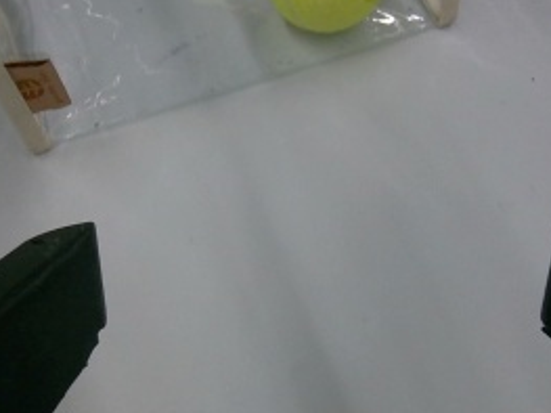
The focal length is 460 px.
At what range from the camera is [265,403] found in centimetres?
19.7

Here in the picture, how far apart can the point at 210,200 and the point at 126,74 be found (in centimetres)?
8.9

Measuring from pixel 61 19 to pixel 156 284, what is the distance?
0.554 feet

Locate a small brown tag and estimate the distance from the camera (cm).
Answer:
(36, 87), 19.8 cm

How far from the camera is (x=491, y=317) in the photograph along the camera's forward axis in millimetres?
214

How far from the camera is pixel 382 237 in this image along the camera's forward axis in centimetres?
22.6

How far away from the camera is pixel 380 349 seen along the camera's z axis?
207 mm

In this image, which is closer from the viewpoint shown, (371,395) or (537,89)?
(371,395)

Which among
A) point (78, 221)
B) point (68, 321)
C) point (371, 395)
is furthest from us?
point (78, 221)

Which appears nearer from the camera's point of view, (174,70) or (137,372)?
(137,372)

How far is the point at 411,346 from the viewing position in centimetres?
20.8

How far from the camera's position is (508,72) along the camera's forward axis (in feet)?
0.867

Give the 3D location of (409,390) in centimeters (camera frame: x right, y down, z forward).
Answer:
(6.0, 8.2, 20.1)

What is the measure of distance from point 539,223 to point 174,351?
19.2 centimetres

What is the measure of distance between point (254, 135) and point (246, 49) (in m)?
0.056

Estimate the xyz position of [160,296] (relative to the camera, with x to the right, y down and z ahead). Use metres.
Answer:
(-0.053, 0.042, 0.212)

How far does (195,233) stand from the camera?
0.730 feet

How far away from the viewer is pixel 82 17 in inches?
10.53
